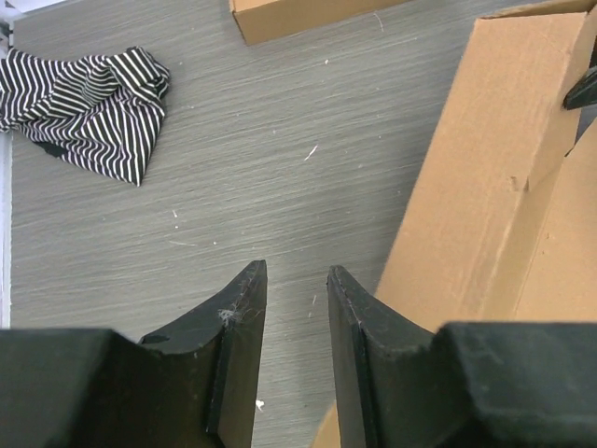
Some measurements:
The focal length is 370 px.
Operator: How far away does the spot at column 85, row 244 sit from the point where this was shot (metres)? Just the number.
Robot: 0.473
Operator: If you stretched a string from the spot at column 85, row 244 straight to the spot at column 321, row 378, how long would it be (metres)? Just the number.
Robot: 0.343
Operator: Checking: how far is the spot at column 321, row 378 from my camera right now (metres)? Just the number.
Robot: 0.391
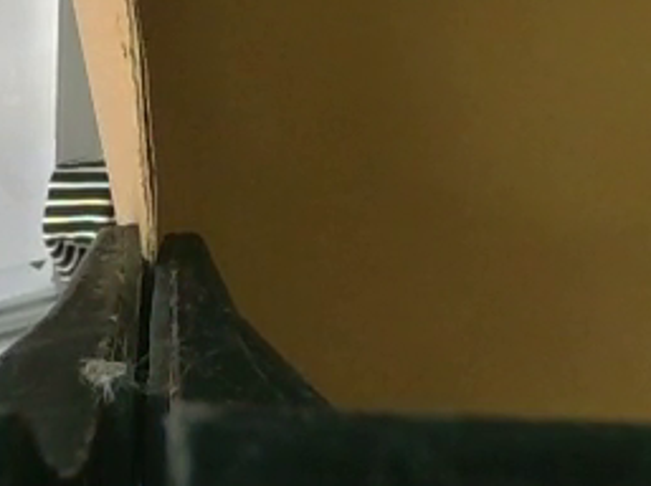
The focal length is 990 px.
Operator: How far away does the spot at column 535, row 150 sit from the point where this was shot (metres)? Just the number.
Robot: 0.238
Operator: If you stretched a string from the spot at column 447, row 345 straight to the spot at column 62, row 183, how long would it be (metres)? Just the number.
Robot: 0.370
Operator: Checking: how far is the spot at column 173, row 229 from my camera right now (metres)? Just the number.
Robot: 0.181
